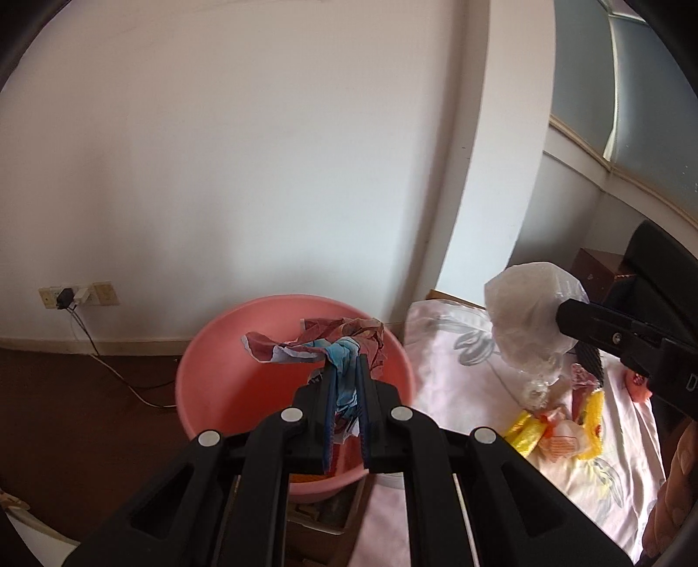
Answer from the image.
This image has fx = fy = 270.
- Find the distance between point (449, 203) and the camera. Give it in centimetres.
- about 64.9 cm
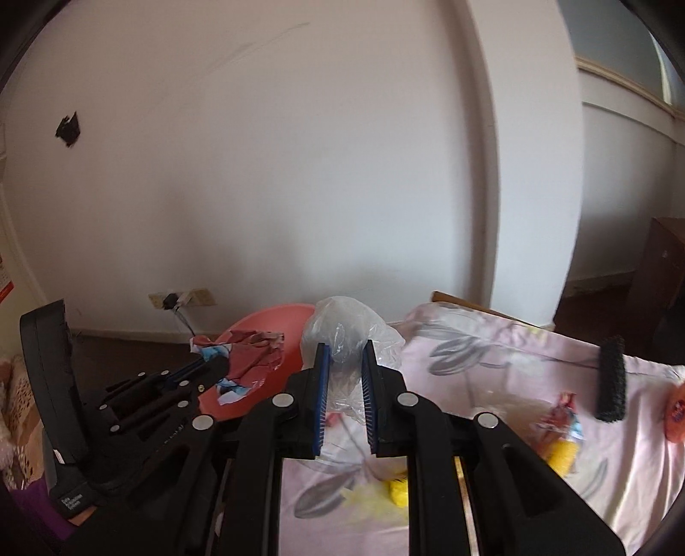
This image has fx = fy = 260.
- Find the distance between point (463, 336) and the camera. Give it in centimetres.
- about 31.2 cm
